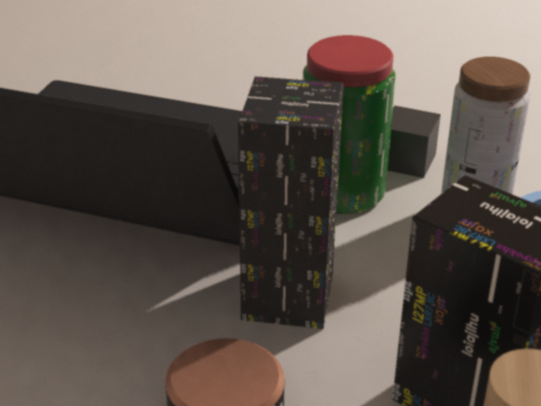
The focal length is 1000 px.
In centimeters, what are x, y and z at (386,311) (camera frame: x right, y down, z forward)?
(9.5, 8.9, 81.8)

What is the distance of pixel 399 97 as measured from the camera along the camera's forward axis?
1.117m

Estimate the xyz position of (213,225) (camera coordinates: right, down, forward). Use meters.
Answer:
(-0.050, 0.020, 0.867)

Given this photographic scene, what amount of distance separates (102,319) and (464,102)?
351 mm

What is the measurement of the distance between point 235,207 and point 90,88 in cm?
36.2

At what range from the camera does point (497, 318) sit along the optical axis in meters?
0.633

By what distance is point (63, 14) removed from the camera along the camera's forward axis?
1296 millimetres

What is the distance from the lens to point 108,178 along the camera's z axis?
83.8 cm

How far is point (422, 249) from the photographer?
25.52 inches

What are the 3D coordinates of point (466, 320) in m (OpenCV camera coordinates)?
(0.127, 0.076, 0.651)

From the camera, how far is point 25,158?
2.792 feet

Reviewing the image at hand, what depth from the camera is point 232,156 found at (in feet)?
3.242

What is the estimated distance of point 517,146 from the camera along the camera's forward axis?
2.835 ft

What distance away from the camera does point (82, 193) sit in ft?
2.910

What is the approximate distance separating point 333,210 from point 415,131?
222mm
